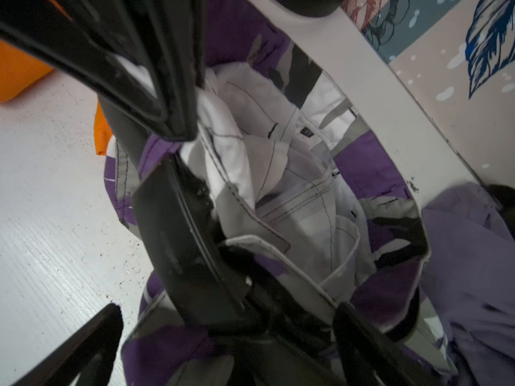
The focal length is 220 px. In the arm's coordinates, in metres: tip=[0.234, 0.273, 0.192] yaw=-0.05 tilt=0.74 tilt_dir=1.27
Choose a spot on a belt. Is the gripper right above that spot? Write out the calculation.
Belt: pixel (184, 240)
Spot straight below the gripper: (229, 314)
Gap right in the picture: about -0.022 m
Gap up in the picture: about 0.029 m
Picture right, in the arm's axes = (cos(yaw), sin(yaw)) = (cos(-0.05), sin(-0.05)) = (0.999, -0.050)
Picture up, in the arm's axes = (-sin(yaw), cos(yaw)) = (0.050, 0.999)
Move = gap right * picture right + gap up * picture up = -0.022 * (0.999, -0.050) + 0.029 * (0.050, 0.999) = (-0.021, 0.030) m
New position = tip + move = (0.234, 0.273) + (-0.021, 0.030) = (0.213, 0.303) m
Distance to move = sqrt((-0.021)^2 + 0.030^2) = 0.037 m
Lined up (within 0.02 m)? 0.037 >= 0.02, so no
